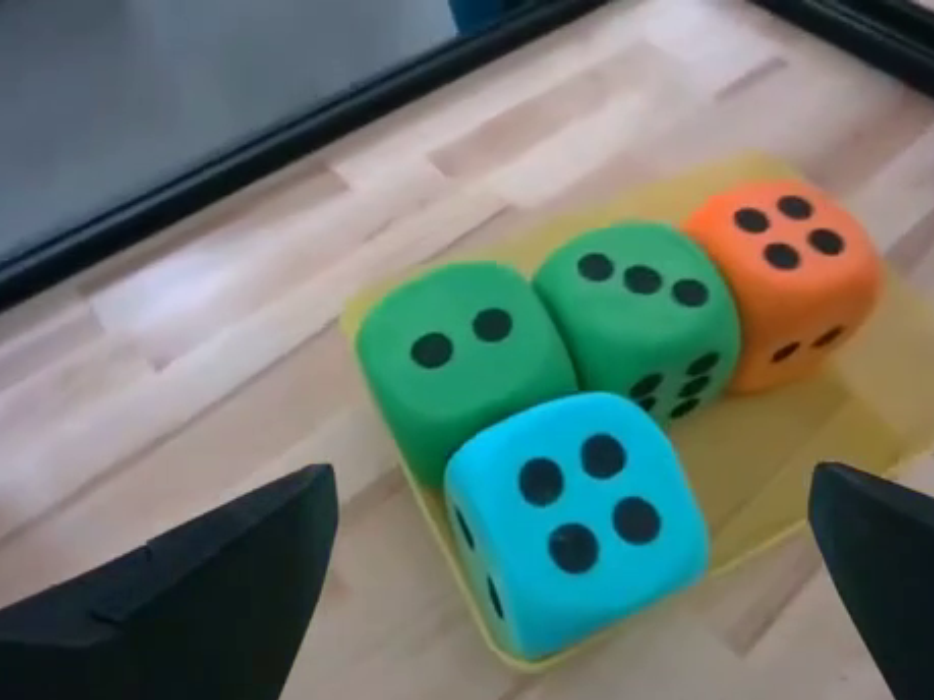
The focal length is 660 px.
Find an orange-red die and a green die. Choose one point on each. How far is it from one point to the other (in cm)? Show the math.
Orange-red die: pixel (790, 251), depth ≈ 30.3 cm
Green die: pixel (631, 292), depth ≈ 28.9 cm
Offset in the image plane ≈ 7.9 cm
Depth offset = 30.3 − 28.9 = 1.4 cm
Total distance = √(offset in the image plane² + depth offset²) = √(7.9² + 1.4²) = 8.0 cm
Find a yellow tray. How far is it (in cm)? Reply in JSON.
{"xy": [908, 387], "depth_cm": 36.2}
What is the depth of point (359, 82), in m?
0.47
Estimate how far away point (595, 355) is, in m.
0.28
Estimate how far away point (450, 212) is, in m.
0.43
